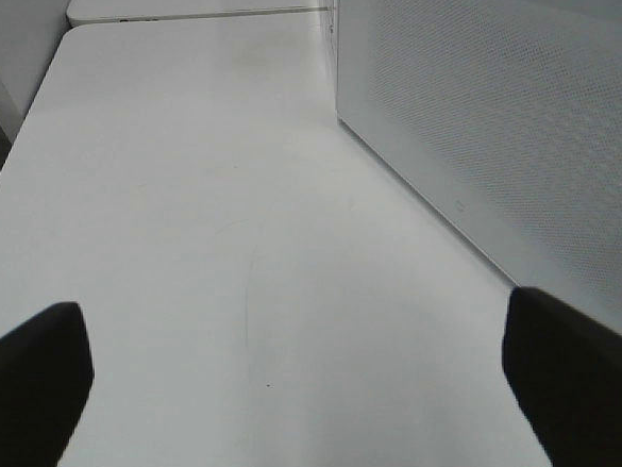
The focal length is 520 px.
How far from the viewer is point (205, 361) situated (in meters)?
0.392

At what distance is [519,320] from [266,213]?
371 millimetres

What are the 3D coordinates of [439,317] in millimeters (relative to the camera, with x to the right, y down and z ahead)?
(98, 64, 407)

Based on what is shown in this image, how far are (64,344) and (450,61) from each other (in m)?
0.323

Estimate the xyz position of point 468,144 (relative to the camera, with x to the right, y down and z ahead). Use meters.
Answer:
(0.114, -0.065, 0.384)

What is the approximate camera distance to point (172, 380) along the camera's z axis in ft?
1.260

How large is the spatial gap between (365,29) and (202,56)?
10.74 inches

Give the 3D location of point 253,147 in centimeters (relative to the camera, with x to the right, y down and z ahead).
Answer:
(-5.9, -8.8, 53.0)

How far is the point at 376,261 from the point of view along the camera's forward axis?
0.440m

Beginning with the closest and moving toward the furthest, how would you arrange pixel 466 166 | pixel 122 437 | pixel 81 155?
pixel 122 437
pixel 466 166
pixel 81 155

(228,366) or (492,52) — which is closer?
(492,52)

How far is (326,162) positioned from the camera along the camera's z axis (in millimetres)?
513

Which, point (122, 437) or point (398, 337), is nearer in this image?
point (122, 437)

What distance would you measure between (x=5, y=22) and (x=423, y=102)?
0.444 meters

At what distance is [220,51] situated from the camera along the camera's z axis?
635mm

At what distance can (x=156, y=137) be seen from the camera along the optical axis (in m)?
0.544

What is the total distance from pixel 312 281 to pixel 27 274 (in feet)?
0.791

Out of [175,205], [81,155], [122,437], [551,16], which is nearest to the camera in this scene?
[551,16]

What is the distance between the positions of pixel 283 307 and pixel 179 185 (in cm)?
17.1

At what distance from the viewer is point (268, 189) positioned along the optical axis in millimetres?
494

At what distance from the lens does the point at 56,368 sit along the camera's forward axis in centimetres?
10.6

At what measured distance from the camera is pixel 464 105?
1.211ft

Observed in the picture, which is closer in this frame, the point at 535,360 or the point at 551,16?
the point at 535,360
